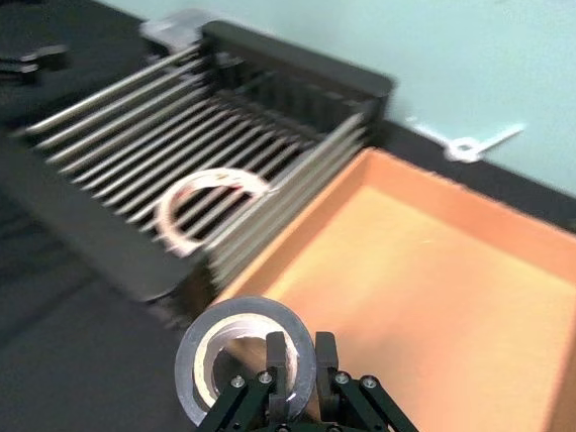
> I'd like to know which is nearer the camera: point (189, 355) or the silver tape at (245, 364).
point (189, 355)
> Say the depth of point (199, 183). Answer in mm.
351
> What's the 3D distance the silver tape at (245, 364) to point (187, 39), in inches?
15.6
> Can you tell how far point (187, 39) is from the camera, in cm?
48.5
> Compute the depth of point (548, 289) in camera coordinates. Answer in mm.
295
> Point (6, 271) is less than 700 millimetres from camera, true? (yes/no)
Yes.
